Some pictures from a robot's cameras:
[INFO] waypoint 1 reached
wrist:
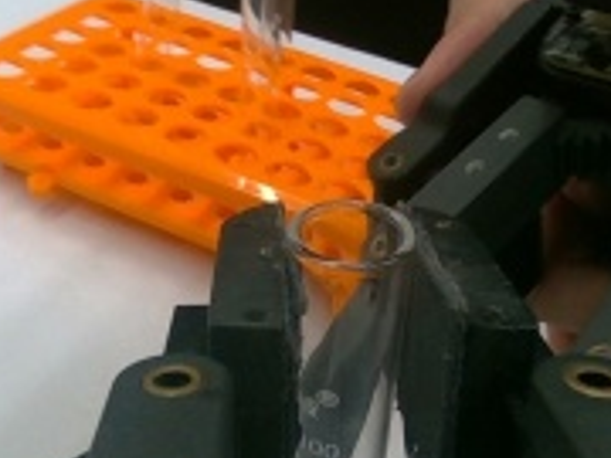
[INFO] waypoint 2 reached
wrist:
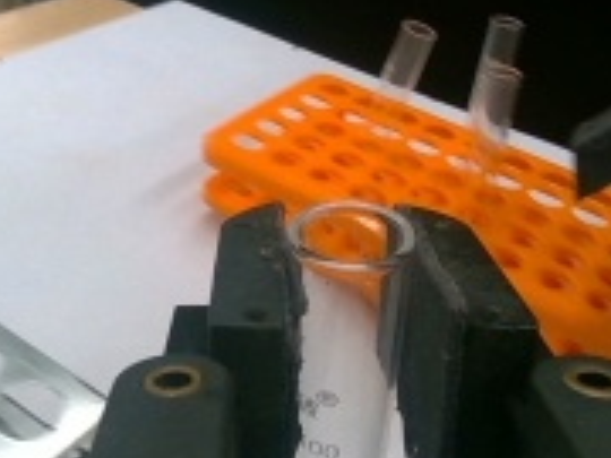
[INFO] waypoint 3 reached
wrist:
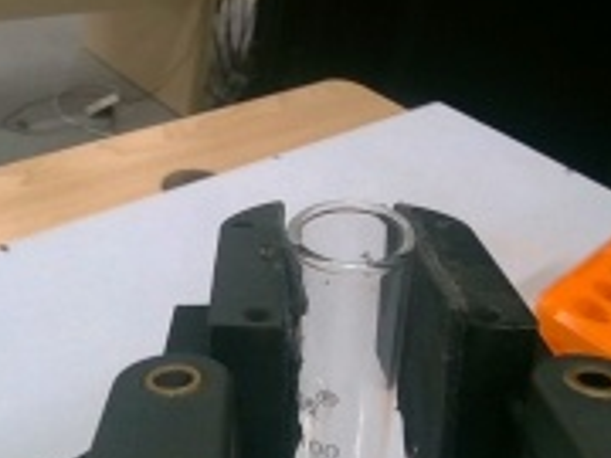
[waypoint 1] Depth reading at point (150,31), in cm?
36.5 centimeters

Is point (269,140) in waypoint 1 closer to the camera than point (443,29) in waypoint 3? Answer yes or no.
Yes

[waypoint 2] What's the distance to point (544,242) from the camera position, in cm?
34.1 centimeters

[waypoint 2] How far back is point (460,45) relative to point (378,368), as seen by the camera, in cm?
107.5 centimeters

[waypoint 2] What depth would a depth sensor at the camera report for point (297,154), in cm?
36.7 centimeters

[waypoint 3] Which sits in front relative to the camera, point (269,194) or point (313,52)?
Point (269,194)

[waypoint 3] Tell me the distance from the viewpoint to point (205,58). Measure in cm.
187.0 centimeters

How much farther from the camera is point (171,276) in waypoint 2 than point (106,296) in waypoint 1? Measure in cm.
6.5 centimeters

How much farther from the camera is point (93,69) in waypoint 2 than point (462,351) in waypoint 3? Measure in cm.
43.5 centimeters

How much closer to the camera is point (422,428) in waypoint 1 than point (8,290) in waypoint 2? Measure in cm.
23.8 centimeters

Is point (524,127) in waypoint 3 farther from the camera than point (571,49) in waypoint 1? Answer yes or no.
Yes

